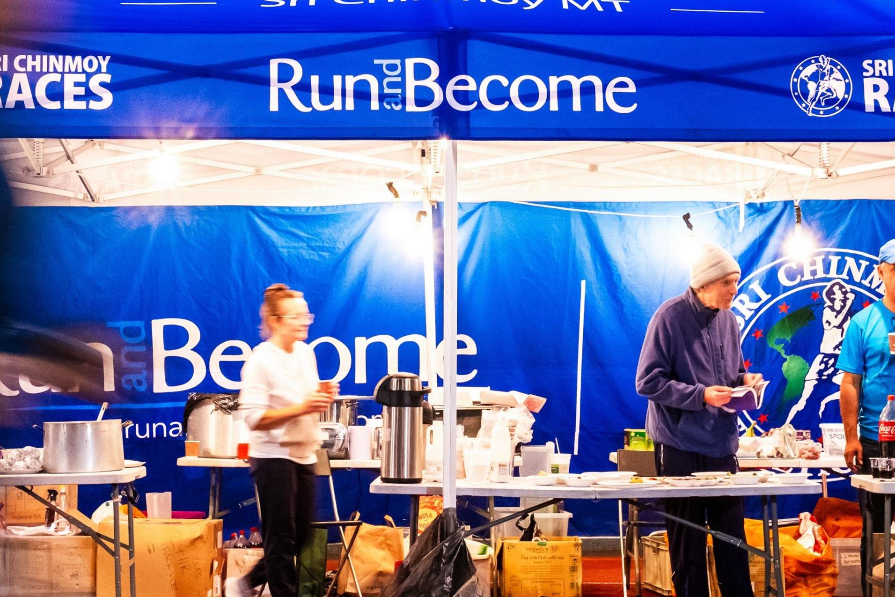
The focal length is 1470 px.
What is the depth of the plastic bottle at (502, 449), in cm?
744.9
